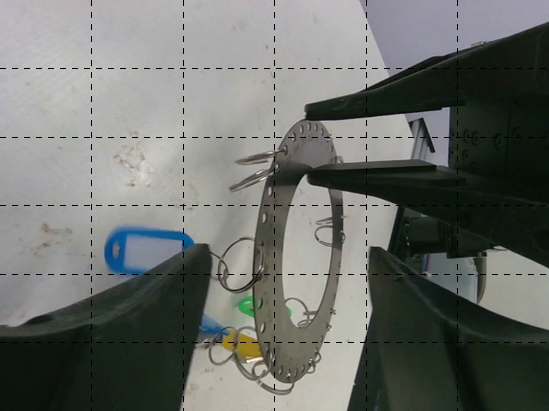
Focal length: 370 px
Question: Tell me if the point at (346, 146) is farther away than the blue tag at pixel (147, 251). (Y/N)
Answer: Y

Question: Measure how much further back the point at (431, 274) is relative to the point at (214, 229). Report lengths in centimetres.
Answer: about 42 cm

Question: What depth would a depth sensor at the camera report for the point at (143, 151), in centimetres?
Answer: about 25 cm

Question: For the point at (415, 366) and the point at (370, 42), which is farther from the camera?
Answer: the point at (370, 42)

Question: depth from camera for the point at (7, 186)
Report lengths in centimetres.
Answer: about 19 cm

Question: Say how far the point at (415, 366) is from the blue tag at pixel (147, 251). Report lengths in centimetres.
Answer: about 20 cm

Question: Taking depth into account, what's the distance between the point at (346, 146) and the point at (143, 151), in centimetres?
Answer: about 30 cm

